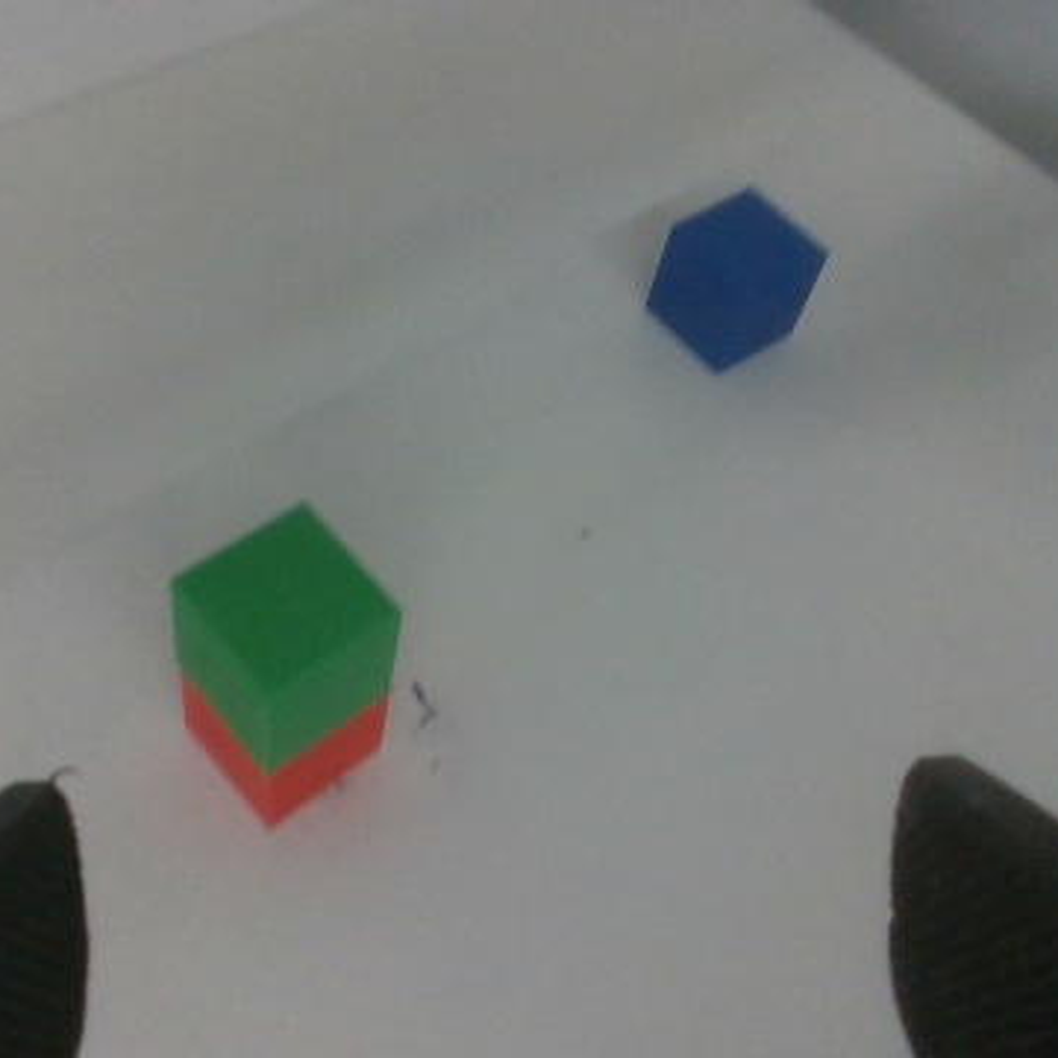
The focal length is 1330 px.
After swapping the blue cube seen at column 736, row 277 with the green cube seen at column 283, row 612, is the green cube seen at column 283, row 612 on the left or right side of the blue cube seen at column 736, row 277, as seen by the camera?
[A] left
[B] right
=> B
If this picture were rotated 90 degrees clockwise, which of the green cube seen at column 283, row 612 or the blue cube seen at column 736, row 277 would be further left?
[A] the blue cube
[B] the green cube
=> B
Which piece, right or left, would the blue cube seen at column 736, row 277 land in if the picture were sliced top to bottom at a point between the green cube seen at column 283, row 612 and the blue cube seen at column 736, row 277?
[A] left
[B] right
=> B
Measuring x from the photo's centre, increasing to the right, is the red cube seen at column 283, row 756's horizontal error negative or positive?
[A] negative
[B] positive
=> A
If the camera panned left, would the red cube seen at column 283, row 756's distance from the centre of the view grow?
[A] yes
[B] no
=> B
